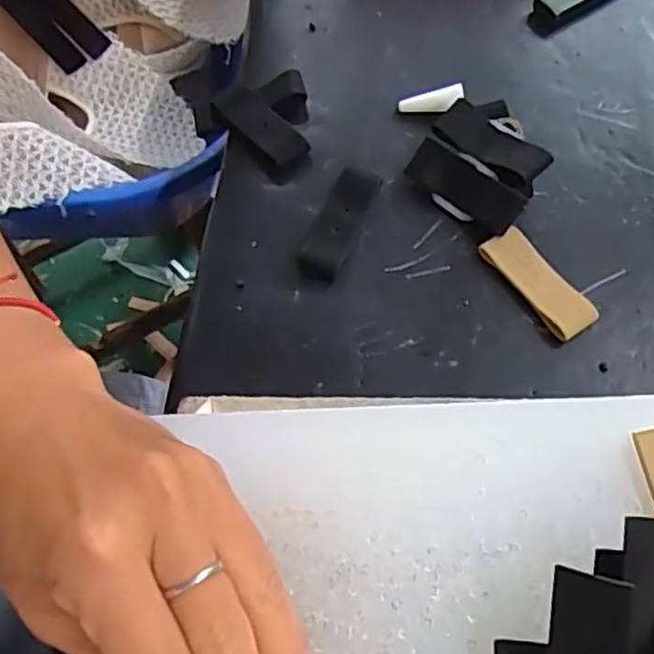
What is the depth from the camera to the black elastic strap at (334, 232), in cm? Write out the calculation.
Edge pixels: (363, 170), (309, 279)
Physical size across the line of sight ≈ 5.9 cm
Apparent size = √((363 - 309)² + (279 - 170)²) = 122 px
Focal length ≈ 710 px
Distance from the camera = focal length · physical size / apparent size = 710 · 5.9 / 122 = 34.3 cm
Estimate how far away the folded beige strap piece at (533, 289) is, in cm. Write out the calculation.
Edge pixels: (492, 237), (584, 331)
Physical size across the line of sight ≈ 6.1 cm
Apparent size = √((584 - 492)² + (331 - 237)²) = 132 px
Distance from the camera = focal length · physical size / apparent size = 710 · 6.1 / 132 = 32.8 cm
